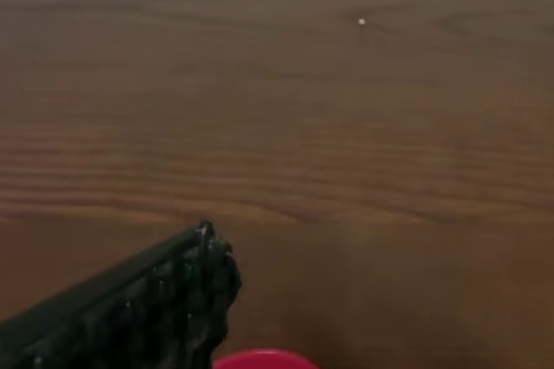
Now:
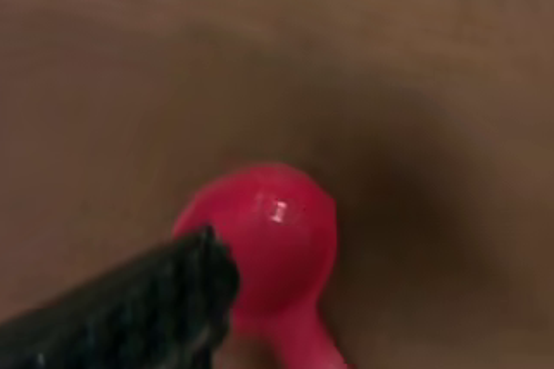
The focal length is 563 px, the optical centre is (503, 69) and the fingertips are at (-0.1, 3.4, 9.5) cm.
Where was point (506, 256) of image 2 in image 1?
out of view
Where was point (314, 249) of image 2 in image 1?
out of view
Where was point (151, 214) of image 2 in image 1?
out of view
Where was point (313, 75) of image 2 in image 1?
[311, 247]
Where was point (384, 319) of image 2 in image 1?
out of view
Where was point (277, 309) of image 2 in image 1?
out of view
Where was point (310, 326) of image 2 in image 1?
out of view
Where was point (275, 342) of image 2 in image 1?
out of view
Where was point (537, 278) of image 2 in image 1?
out of view
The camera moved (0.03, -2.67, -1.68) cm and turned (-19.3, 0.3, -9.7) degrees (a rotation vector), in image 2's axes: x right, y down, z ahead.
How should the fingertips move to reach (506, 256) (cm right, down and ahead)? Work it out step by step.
In image 1: out of view, so can't triangulate
Estimated depth ≈ 28.4 cm
Right of the camera = (x - centre x) · depth / focal length = (506 - 503) · 28.4 / 563 = 0.2 cm
Down from the camera = (y - centre y) · depth / focal length = (256 - 69) · 28.4 / 563 = 9.4 cm
From the fingertips = (right, down, depth) - fingertips = (0.2, 9.4, 28.4) - (-0.1, 3.4, 9.5) = (0.3, 6.0, 18.9) cm
Is that point where the fingertips would close? no
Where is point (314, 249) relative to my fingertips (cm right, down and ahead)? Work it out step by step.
In image 1: out of view, so can't triangulate
Estimated depth ≈ 24.2 cm
Right of the camera = (x - centre x) · depth / focal length = (314 - 503) · 24.2 / 563 = -8.1 cm
Down from the camera = (y - centre y) · depth / focal length = (249 - 69) · 24.2 / 563 = 7.7 cm
From the fingertips = (right, down, depth) - fingertips = (-8.1, 7.7, 24.2) - (-0.1, 3.4, 9.5) = (-8.0, 4.3, 14.7) cm
Is that point where the fingertips would close? no
